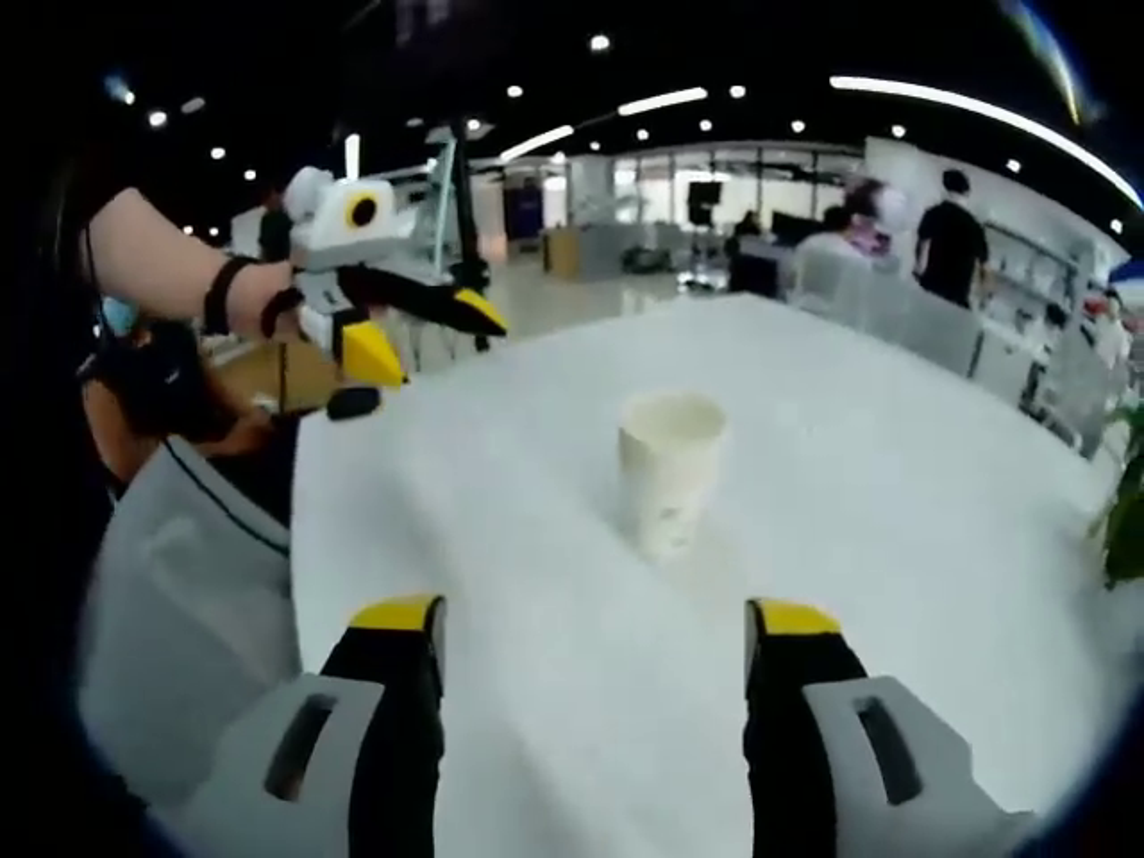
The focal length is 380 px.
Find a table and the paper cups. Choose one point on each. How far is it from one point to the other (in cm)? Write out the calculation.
Table: at (894, 537), depth ≈ 26.2 cm
Paper cups: at (671, 469), depth ≈ 22.9 cm
Offset across the image ≈ 24.7 cm
Depth offset = 26.2 − 22.9 = 3.3 cm
Total distance = √(offset across the image² + depth offset²) = √(24.7² + 3.3²) = 24.9 cm
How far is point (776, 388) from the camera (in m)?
0.52
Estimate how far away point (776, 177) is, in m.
3.79
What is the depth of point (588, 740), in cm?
16.2
